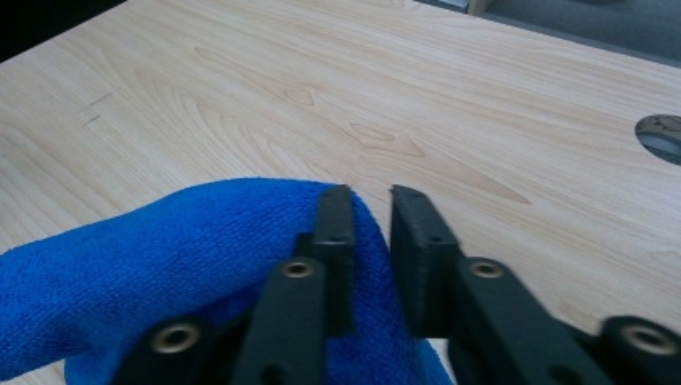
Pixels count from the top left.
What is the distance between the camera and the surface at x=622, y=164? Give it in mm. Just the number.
223
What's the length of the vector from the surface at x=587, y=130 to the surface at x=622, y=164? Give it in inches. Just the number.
1.3
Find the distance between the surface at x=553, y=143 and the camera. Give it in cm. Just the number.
23.8
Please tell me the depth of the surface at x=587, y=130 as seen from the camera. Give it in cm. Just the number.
24.3
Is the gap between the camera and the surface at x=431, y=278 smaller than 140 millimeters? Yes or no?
Yes
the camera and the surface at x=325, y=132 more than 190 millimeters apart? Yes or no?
Yes
